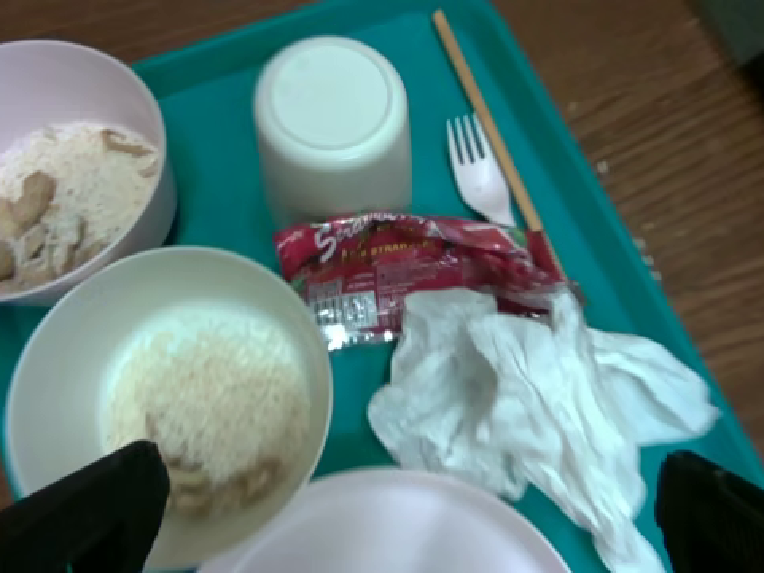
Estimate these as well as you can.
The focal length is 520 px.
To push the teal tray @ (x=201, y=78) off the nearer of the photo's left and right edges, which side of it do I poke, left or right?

right

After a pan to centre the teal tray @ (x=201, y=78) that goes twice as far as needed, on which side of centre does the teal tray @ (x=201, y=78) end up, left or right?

right

